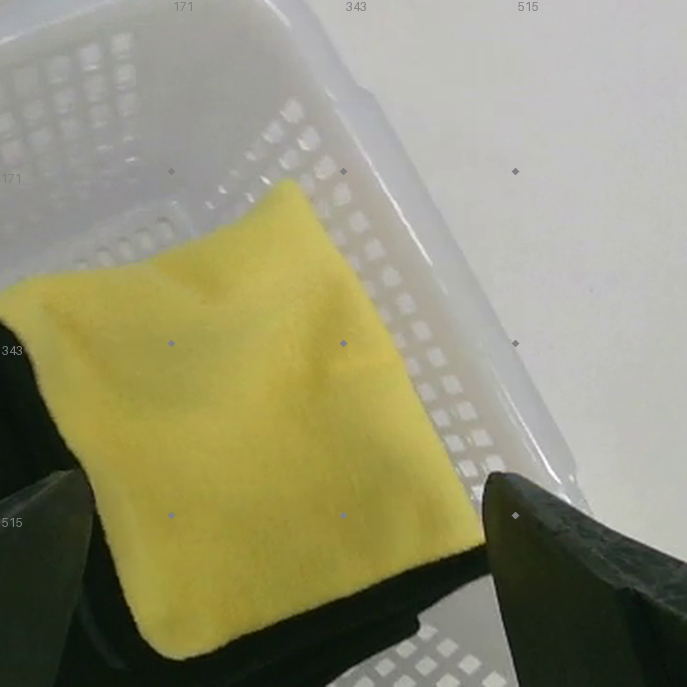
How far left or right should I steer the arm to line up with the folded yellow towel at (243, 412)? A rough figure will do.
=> 17 millimetres to the left.
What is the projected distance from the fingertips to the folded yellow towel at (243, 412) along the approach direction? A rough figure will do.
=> 72 millimetres.
